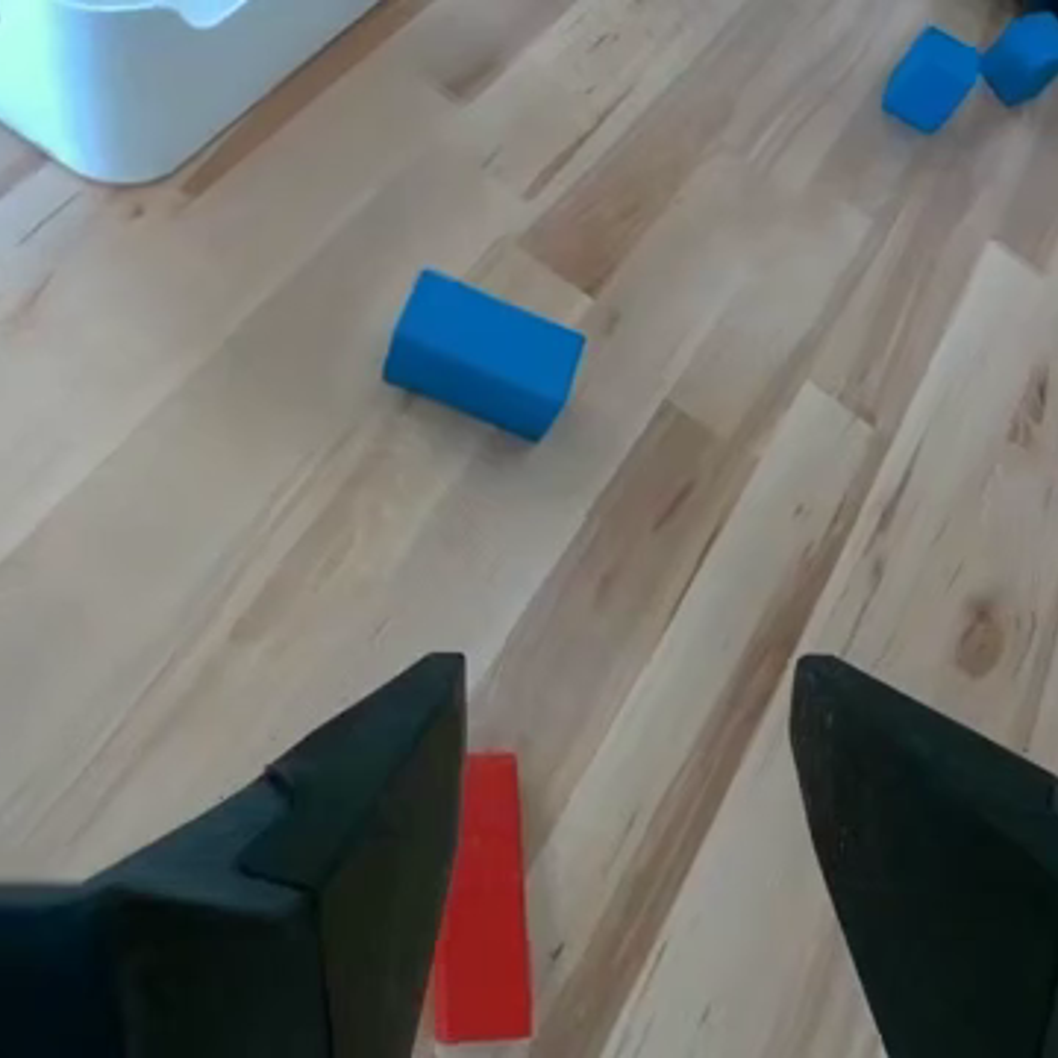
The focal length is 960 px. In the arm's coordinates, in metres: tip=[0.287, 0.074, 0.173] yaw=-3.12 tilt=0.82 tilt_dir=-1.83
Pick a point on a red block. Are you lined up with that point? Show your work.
Red block: pixel (480, 900)
Going straight down, the gripper lands at: (409, 869)
Offset right in the image: about 0.018 m
Offset up in the image: about -0.009 m
Image right, in the arm's axes = (cos(yaw), sin(yaw)) = (cos(-3.12), sin(-3.12)) = (-1.000, -0.022)
Image up, in the arm's axes = (-sin(yaw), cos(yaw)) = (0.022, -1.000)
Move = offset right * image right + offset up * image up = 0.018 * (-1.000, -0.022) + (-0.009) * (0.022, -1.000) = (-0.018, 0.009) m
Goal = tip + move = (0.287, 0.074) + (-0.018, 0.009) = (0.269, 0.083) m
Distance to move = sqrt((-0.018)^2 + 0.009^2) = 0.02012 m
Lined up (within 0.02 m)? 0.02012 >= 0.02, so no
